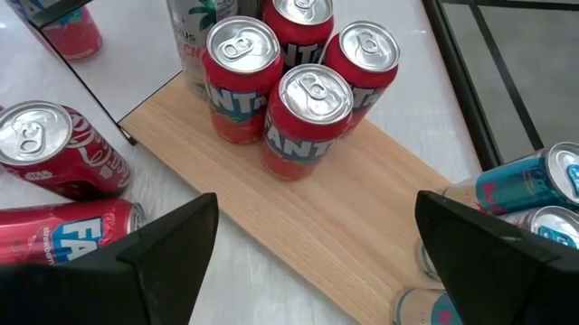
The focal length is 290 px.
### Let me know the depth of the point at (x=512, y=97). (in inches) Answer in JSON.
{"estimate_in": 65.4}

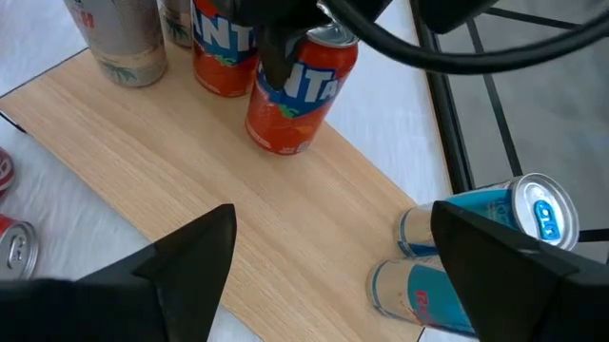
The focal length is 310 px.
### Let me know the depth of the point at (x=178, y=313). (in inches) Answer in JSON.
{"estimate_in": 2.7}

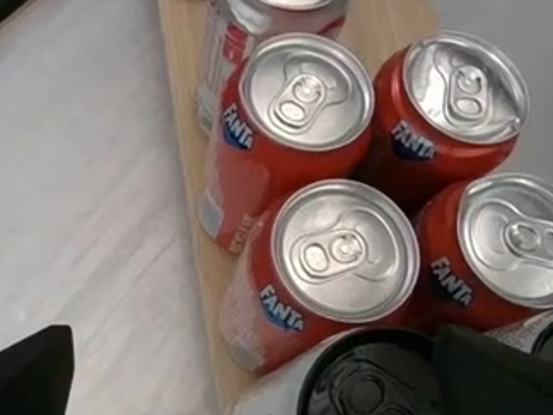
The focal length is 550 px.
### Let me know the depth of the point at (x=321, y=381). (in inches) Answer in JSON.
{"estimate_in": 5.9}

